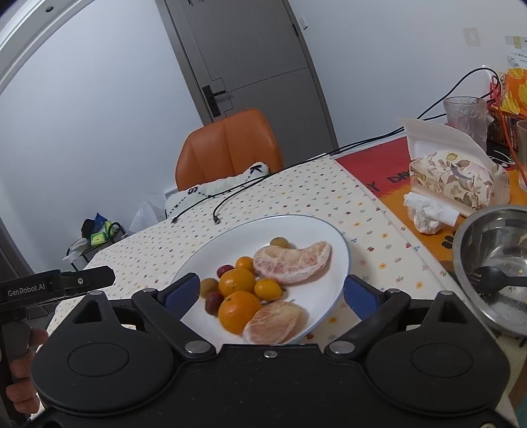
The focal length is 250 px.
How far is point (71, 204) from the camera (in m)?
1.617
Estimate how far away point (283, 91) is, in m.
1.545
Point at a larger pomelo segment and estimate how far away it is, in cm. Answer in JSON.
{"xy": [291, 262], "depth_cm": 24.9}
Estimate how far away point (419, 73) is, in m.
0.624
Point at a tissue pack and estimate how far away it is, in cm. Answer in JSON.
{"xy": [451, 178], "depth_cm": 23.6}
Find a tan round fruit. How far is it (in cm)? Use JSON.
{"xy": [209, 285], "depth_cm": 26.4}
